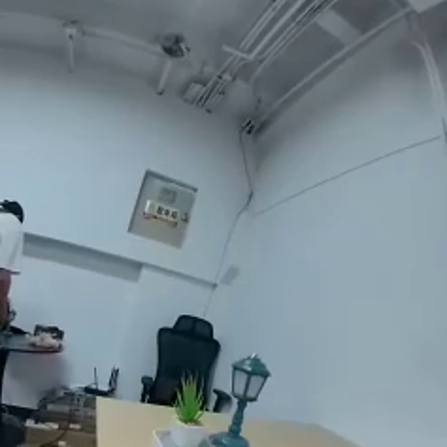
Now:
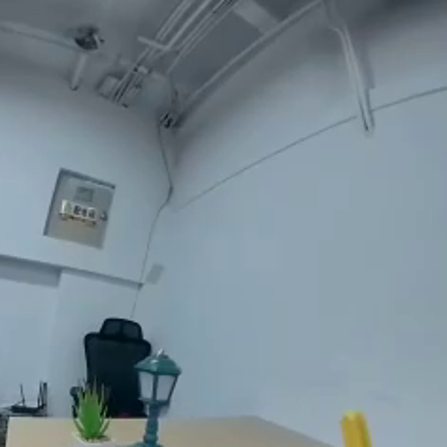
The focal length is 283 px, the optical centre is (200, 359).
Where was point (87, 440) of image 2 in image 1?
[186, 422]
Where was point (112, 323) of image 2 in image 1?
[185, 320]
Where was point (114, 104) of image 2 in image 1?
[197, 109]
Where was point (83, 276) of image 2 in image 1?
[162, 273]
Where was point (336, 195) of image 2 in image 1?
[417, 214]
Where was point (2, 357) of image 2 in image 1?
[80, 342]
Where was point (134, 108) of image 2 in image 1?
[218, 114]
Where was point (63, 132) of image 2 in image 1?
[149, 135]
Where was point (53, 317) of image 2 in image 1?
[131, 310]
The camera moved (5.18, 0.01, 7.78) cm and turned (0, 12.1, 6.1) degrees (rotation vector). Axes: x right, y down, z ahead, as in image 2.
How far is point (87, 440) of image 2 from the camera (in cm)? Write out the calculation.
In image 1: (186, 422)
Lens distortion: too large to triangulate
Depth ~ 40.5 cm
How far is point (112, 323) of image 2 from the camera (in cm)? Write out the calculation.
In image 1: (185, 320)
Lens distortion: small
Corrected for the turn = (185, 320) rotated by (0, -12.1, -6.1) degrees = (119, 324)
Disparity in x = 119 - 112 = 7 px, too small to triangulate
Depth ~ 207.7 cm
